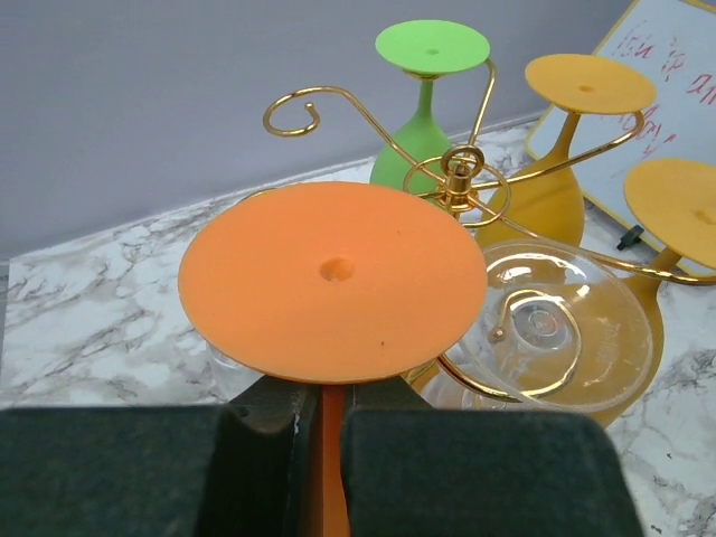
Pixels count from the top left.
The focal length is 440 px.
**Question:** Is the point at 580,298 more in the foreground than the point at 413,99? Write 1 for yes and 0 for no.
**Answer:** 1

**Question:** Could you estimate how far the point at 629,86 is from the camera?
**Answer:** Roughly 26.0 cm from the viewpoint.

**Question:** Roughly how much farther back than the point at 307,253 is the point at 36,365?
**Answer:** Roughly 40.1 cm.

**Question:** distance camera the point at 289,192
**Answer:** Depth: 12.9 cm.

